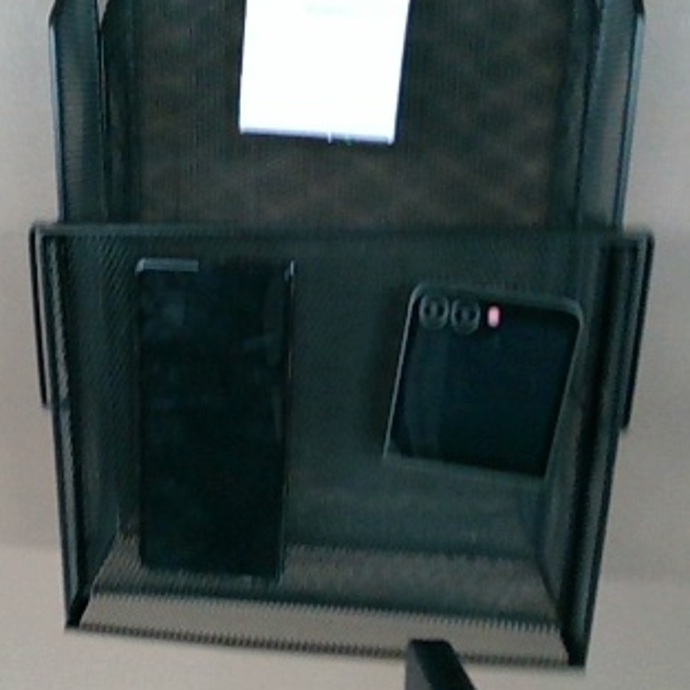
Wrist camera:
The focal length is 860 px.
Could you tell me the width of the phone at (217, 318)?
7.1 cm.

What's the distance from my viewpoint to the phone at (217, 318)?
38.7 cm.

